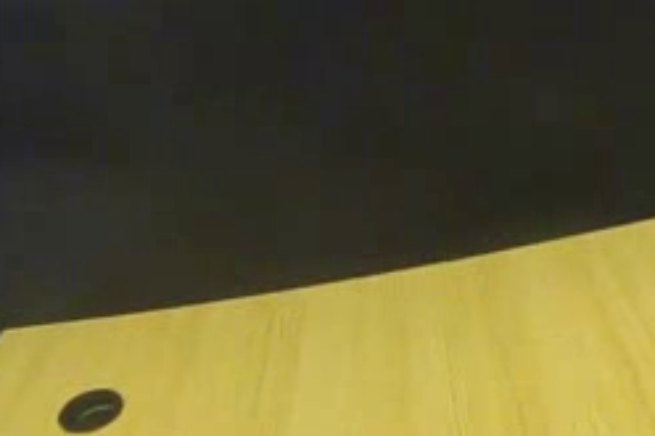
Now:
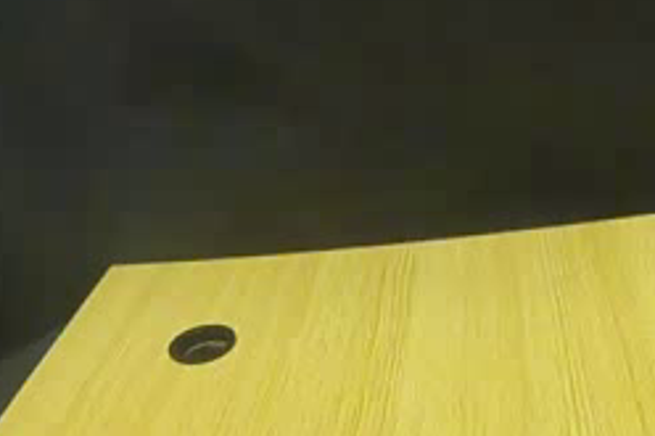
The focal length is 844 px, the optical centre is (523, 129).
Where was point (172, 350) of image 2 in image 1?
[62, 417]
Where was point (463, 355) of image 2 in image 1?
[348, 411]
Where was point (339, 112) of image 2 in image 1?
[196, 164]
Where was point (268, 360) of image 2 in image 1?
[155, 423]
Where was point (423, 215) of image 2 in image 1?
[300, 263]
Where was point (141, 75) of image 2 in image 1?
out of view
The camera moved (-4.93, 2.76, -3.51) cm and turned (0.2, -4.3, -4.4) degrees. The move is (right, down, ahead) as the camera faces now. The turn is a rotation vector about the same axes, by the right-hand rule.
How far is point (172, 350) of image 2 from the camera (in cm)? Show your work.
Match in image 1: (62, 417)
Lens distortion: too large to triangulate
Estimated depth ≈ 57.6 cm
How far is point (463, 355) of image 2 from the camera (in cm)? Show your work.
Match in image 1: (348, 411)
Lens distortion: too large to triangulate
Estimated depth ≈ 55.6 cm
